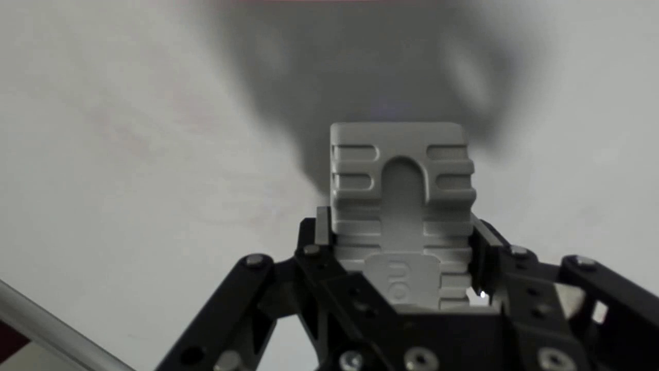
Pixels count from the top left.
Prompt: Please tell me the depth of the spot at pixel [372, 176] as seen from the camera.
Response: 14.3 cm

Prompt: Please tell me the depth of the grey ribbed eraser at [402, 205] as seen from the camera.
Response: 14.6 cm

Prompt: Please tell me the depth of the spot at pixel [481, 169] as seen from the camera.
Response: 18.6 cm

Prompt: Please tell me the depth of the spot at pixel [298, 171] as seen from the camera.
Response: 19.1 cm

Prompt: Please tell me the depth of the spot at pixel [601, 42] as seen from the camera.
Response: 16.3 cm

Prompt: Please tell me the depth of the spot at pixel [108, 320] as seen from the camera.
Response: 23.7 cm

